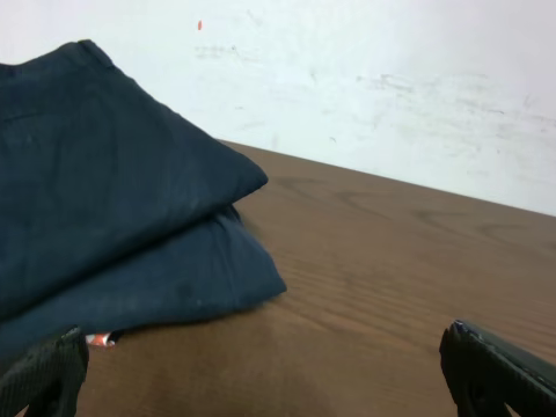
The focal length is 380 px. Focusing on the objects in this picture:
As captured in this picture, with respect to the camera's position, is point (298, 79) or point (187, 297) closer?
point (187, 297)

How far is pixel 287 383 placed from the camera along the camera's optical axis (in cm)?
26.9

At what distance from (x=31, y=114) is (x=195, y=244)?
5.66 inches

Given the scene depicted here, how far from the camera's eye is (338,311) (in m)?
0.34

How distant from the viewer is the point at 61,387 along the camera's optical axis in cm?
8.2

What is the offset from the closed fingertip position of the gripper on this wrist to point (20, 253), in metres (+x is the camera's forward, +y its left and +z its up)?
(0.113, 0.143, 0.009)

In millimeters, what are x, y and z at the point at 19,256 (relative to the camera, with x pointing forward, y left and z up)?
(206, 147, -27)

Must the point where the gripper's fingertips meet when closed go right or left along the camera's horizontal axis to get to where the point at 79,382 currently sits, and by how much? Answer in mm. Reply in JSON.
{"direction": "left", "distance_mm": 45}

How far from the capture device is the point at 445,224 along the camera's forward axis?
51.8 centimetres

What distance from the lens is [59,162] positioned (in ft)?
0.79

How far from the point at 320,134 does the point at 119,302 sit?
413mm

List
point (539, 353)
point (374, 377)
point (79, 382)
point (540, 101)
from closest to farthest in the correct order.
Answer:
1. point (79, 382)
2. point (374, 377)
3. point (539, 353)
4. point (540, 101)

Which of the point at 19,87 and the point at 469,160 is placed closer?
the point at 19,87

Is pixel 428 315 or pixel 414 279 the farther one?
pixel 414 279

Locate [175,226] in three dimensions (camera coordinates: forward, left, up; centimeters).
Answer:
(26.9, 7.4, -1.3)

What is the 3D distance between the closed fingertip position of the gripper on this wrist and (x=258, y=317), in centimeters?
22.7

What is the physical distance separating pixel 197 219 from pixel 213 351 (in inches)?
3.91

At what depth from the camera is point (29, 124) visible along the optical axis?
24.5cm

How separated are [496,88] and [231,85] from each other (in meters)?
0.37

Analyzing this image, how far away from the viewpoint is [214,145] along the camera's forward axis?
29.5 centimetres

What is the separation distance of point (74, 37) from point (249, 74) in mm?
279

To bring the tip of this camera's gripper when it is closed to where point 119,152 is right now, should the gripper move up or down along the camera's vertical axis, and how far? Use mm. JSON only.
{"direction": "up", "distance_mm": 73}

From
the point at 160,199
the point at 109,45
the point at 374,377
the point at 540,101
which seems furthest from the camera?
the point at 109,45

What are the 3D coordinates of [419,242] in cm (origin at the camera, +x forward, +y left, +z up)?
(46.5, -17.3, -4.2)

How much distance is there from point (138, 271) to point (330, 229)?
0.25 m

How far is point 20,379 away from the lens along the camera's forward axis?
6.8 centimetres

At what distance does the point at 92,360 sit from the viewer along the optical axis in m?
0.25
